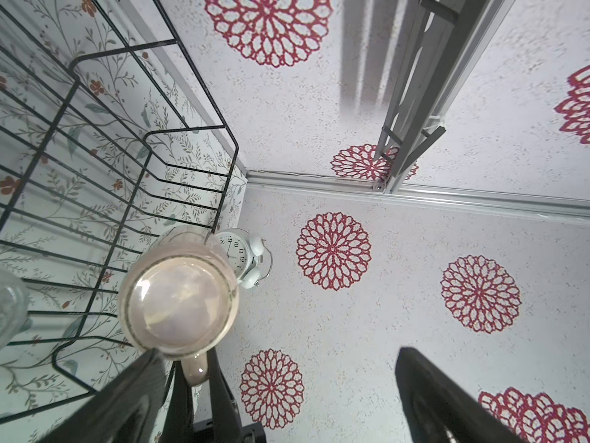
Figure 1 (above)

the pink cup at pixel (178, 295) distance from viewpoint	0.179 metres
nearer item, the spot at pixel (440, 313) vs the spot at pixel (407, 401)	the spot at pixel (407, 401)
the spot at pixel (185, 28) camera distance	0.362 metres
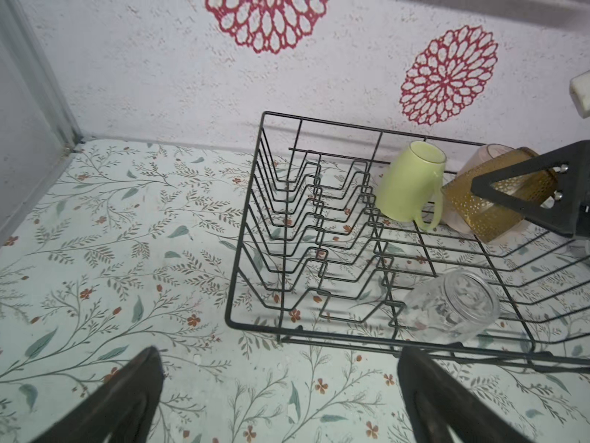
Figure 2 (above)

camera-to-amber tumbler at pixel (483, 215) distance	0.264 metres
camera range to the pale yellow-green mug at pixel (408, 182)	0.389 metres
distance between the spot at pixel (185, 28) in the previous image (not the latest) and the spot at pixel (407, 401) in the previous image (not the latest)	0.474 metres
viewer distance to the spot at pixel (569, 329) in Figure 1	0.586 metres
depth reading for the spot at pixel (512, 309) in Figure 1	0.611 metres
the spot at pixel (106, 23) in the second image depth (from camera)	0.379 metres
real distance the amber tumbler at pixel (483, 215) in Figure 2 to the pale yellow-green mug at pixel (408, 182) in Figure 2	0.136 metres
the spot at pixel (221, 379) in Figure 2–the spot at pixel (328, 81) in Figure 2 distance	0.484 metres
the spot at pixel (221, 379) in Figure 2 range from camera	0.271 metres
